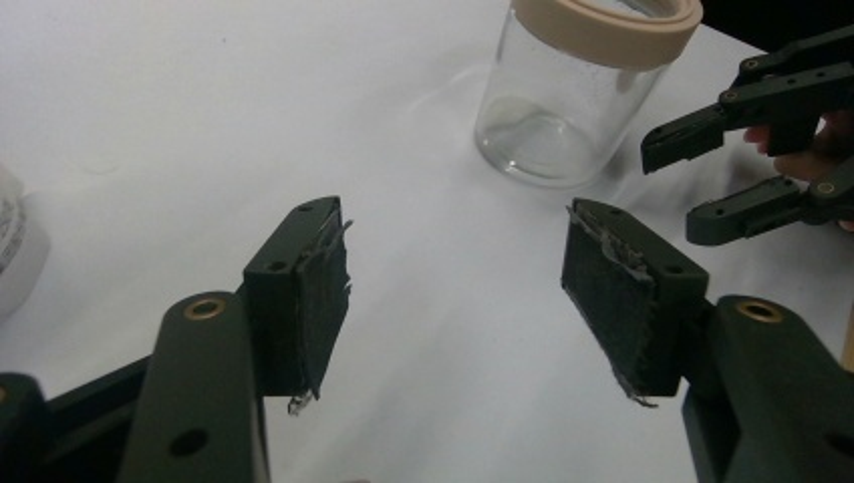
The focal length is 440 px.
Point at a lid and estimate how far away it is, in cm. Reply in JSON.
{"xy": [627, 39], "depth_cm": 16.9}
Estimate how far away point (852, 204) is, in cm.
17.2
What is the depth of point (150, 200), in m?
0.199
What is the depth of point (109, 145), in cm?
21.5
